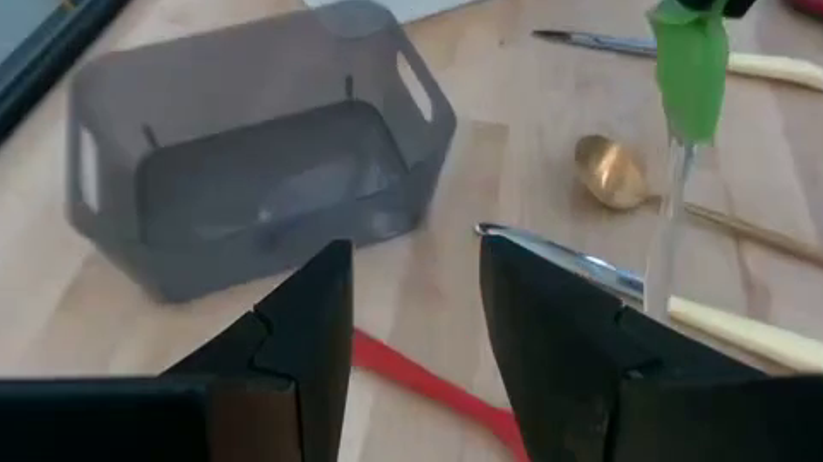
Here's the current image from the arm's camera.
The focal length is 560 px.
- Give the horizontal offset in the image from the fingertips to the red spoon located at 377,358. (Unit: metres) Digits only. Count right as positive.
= -0.002
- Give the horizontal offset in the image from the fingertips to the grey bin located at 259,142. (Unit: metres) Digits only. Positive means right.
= -0.081
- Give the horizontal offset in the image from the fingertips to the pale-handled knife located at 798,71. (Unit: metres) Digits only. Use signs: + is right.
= 0.306
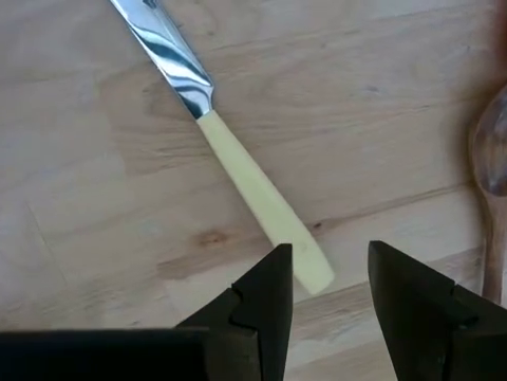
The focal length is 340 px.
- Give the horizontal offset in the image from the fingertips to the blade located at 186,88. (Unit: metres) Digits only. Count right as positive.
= -0.059
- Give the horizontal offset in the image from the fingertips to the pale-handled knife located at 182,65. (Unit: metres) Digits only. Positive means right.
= -0.060
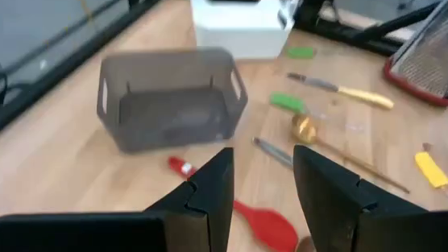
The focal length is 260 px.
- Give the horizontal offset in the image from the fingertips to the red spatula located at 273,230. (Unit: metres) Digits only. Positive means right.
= 0.033
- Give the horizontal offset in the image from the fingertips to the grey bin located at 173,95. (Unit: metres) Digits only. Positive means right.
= -0.122
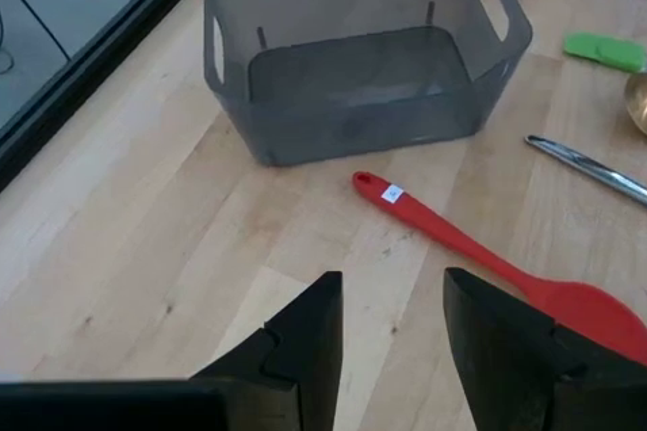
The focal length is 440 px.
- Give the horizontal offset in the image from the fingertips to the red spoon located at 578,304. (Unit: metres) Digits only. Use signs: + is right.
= 0.119
